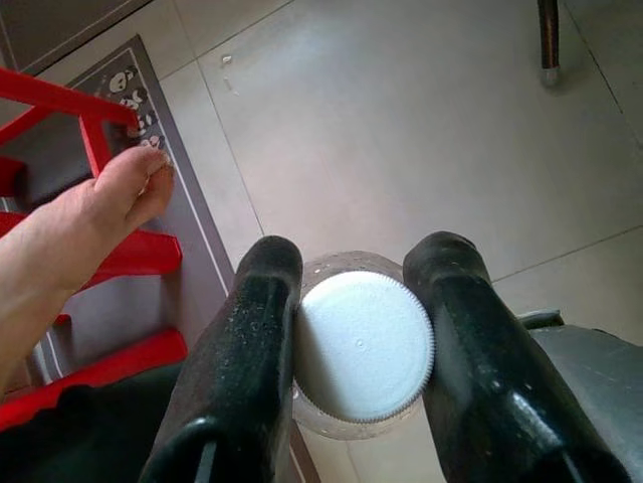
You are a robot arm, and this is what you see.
- Locate a red stool with one point.
- (89, 120)
- Seen from the camera, which is farther off, the white-capped bottle or the spot at pixel (191, 225)?
- The spot at pixel (191, 225).
